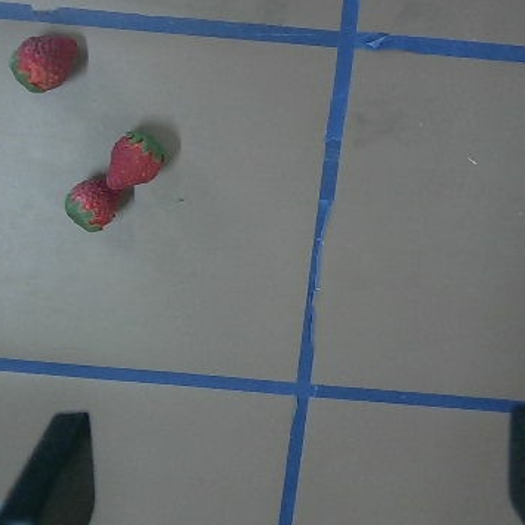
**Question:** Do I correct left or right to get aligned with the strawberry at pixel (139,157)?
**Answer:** left

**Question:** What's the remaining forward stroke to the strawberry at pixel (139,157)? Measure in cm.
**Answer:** 24.8

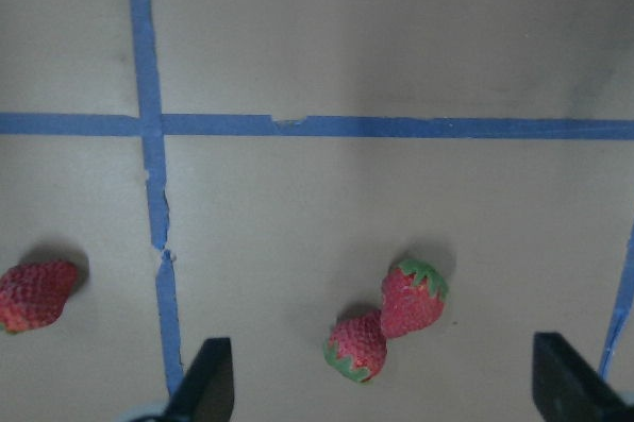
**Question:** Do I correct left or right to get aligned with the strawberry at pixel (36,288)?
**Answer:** left

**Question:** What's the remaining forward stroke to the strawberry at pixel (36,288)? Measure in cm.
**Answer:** 6.1

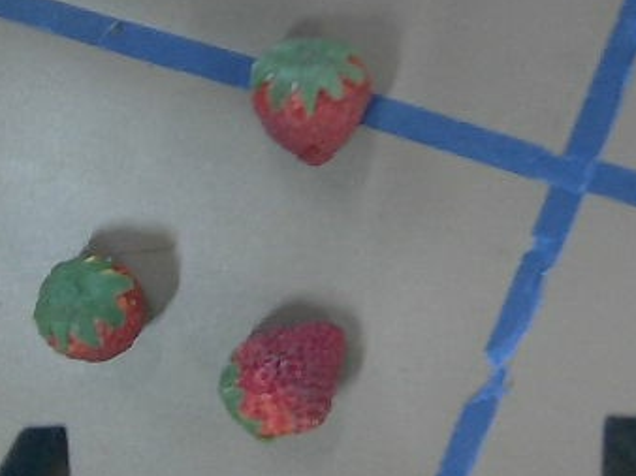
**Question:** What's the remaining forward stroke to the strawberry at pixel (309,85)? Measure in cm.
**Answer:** 6.9

